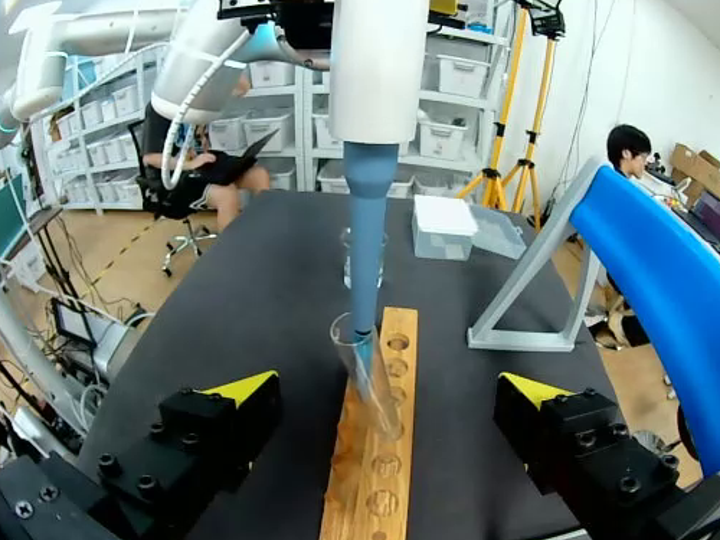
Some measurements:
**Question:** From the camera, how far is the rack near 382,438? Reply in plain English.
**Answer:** Somewhere near 20 centimetres.

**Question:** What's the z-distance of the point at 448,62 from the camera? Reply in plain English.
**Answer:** 134 centimetres or so.

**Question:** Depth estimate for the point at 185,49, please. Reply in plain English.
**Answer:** Roughly 20 centimetres.

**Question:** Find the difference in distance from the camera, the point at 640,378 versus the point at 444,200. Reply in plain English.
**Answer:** 45 centimetres, approximately.

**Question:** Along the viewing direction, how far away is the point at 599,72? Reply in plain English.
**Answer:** About 145 centimetres.

